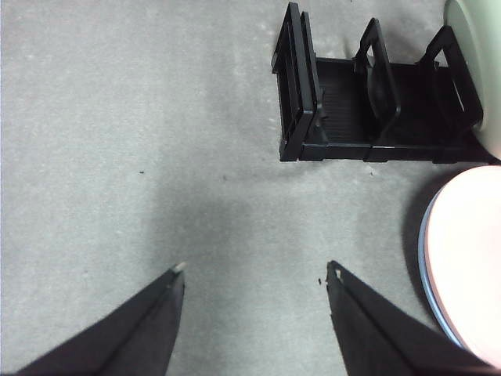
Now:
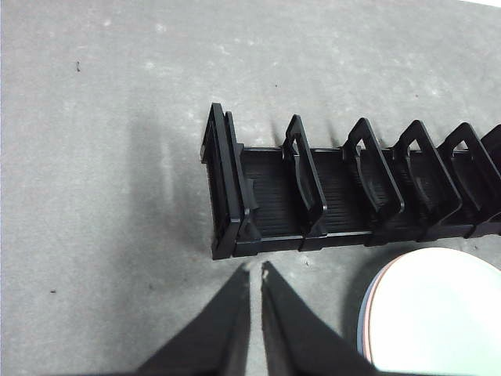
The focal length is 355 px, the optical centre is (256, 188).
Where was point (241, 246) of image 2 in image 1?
[308, 149]
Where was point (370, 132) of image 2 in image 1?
[453, 40]
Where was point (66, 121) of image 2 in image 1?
[149, 27]
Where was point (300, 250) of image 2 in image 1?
[365, 160]
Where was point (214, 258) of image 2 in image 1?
[281, 159]
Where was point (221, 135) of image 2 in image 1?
[297, 33]
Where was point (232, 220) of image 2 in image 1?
[304, 112]
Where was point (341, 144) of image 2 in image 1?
[417, 60]
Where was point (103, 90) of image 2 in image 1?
[182, 0]
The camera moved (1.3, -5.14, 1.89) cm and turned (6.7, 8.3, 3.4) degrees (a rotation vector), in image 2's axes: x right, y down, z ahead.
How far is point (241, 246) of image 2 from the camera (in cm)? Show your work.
In image 1: (308, 149)
Lens distortion: small
With the camera's turn undone = (308, 149) rotated by (-6.7, -8.3, -3.4) degrees = (255, 189)
Disparity in y = 189 - 246 = -57 px
Pixels from centre = 189 - 188 = 1 px
Depth = (focal length · move down - pixels from centre · move ahead) / disparity = (355 · (-5.14) - 1 · 1.89) / (-57) = (-1824.7 - 1.89) / (-57) = -1826.59 / (-57) = 32.0 cm
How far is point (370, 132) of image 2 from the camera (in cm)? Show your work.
In image 1: (453, 40)
Lens distortion: small
With the camera's turn undone = (453, 40) rotated by (-6.7, -8.3, -3.4) degrees = (377, 85)
Disparity in y = 85 - 132 = -47 px
Pixels from centre = 85 - 188 = -103 px
Depth = (focal length · move down - pixels from centre · move ahead) / disparity = (355 · (-5.14) - (-103) · 1.89) / (-47) = (-1824.7 - (-194.67)) / (-47) = -1630.03 / (-47) = 34.7 cm
